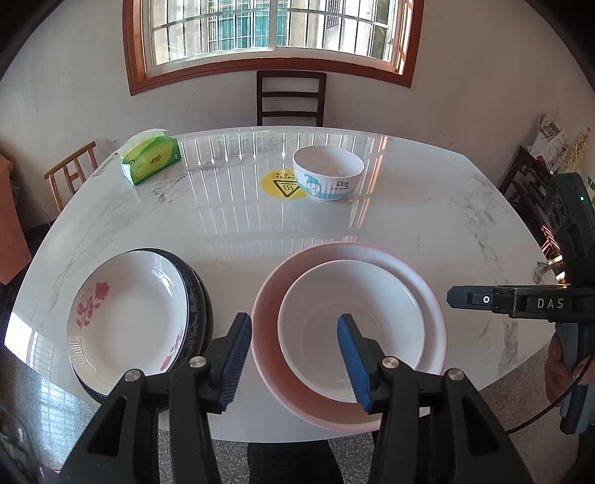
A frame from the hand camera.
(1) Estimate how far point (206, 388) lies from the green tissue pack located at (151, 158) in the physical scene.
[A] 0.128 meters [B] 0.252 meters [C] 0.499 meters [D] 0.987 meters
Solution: C
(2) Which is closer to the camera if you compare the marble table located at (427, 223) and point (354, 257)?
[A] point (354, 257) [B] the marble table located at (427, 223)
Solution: A
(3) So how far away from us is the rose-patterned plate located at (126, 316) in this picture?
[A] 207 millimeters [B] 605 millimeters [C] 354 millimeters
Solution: A
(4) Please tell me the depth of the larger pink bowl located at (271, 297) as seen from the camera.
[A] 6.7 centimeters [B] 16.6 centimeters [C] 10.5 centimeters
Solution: B
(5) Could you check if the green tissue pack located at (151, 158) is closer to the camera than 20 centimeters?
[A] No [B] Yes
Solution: A
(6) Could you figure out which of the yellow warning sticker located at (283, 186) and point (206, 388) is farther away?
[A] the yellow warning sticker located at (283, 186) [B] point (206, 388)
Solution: A
